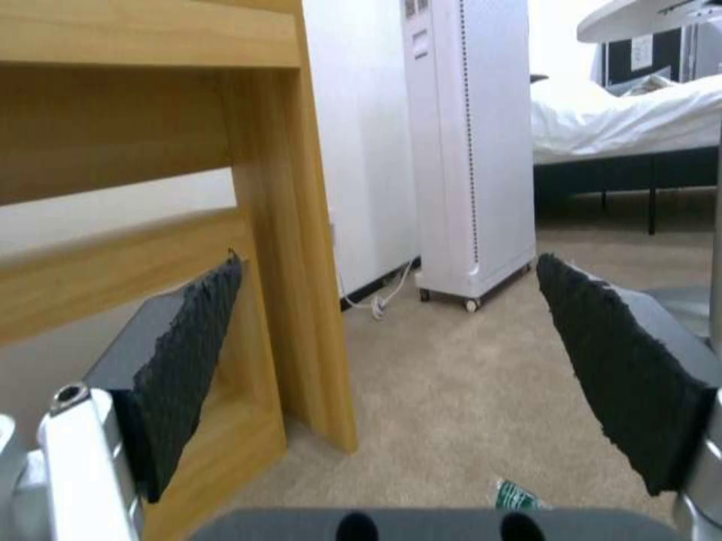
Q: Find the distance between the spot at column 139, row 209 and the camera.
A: 1.072 meters.
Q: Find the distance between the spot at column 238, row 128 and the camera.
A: 0.894 meters.
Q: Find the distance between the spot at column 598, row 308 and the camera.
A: 0.096 meters.
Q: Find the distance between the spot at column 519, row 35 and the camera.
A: 1.398 meters.
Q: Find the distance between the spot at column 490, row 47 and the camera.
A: 1.290 meters.
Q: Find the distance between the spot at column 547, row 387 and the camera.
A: 0.936 meters.
